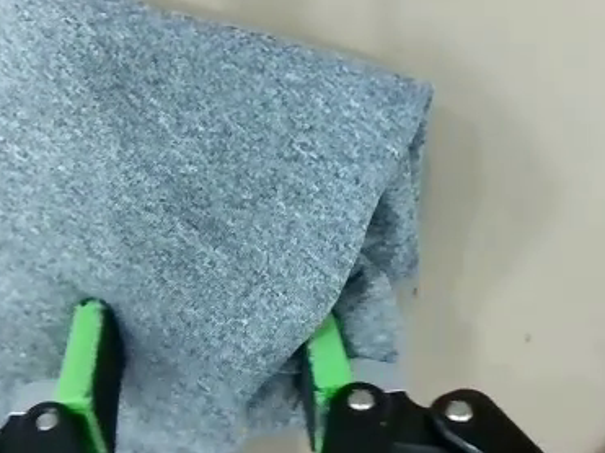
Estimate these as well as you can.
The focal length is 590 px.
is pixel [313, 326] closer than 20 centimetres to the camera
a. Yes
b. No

a. Yes

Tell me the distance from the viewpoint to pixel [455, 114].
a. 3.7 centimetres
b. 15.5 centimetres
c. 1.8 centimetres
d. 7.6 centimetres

b. 15.5 centimetres

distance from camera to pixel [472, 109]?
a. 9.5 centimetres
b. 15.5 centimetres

b. 15.5 centimetres

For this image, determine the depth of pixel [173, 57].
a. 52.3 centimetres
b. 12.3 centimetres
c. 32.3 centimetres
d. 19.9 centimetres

b. 12.3 centimetres

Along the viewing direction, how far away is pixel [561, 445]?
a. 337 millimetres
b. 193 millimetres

b. 193 millimetres

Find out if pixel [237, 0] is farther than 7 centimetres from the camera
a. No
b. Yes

b. Yes

